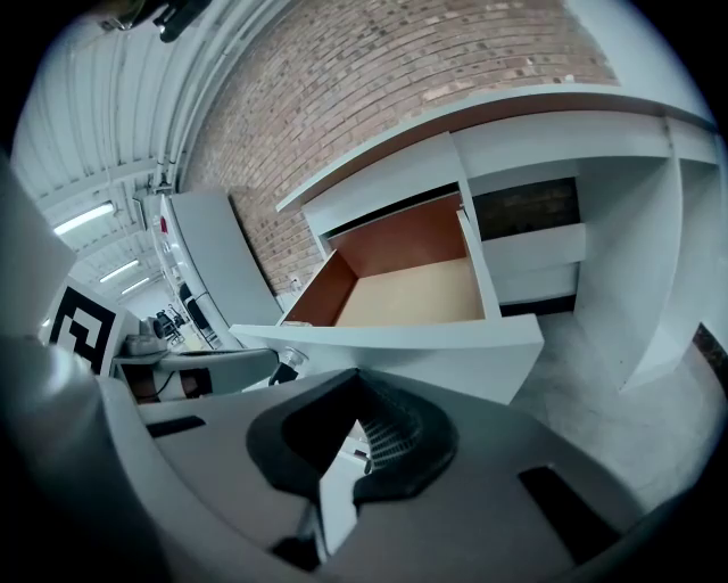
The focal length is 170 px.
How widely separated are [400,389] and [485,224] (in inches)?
31.47

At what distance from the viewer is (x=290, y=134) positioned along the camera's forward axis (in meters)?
0.795

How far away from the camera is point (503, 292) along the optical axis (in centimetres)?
64.1

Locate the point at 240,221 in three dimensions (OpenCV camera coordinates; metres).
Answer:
(-1.117, -0.586, 1.355)

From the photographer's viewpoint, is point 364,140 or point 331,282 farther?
point 364,140

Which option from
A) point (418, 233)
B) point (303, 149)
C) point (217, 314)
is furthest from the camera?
point (217, 314)

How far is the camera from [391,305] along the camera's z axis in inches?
12.71

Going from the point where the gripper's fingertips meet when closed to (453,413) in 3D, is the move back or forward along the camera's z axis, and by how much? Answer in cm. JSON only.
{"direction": "back", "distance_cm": 4.9}

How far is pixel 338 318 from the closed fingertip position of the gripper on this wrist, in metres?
0.265

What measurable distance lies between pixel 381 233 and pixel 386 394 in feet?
0.981

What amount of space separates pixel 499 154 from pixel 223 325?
1.672m

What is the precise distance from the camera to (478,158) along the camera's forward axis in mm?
195

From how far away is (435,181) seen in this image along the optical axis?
0.232 meters

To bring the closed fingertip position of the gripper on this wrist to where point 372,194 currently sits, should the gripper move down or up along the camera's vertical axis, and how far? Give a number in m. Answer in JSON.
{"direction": "up", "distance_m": 0.214}

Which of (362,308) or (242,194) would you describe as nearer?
(362,308)

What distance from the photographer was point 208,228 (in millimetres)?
1064

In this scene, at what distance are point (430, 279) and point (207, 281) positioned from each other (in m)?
1.466

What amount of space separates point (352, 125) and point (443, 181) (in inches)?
30.32

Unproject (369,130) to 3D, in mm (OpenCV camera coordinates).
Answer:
(39, -720, 643)

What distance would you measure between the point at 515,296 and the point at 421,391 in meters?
0.863

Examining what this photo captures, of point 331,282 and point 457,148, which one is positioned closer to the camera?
point 457,148

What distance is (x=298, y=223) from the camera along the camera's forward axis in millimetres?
1077

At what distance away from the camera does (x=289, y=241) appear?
119.1 centimetres

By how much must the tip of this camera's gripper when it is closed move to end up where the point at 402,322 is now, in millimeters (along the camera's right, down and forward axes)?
(77, 12, 176)

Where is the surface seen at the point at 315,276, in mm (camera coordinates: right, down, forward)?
(-92, -17, 341)

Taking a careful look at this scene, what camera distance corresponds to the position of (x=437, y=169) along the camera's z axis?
8.72 inches

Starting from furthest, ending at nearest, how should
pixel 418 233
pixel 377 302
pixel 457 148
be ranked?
pixel 377 302
pixel 418 233
pixel 457 148
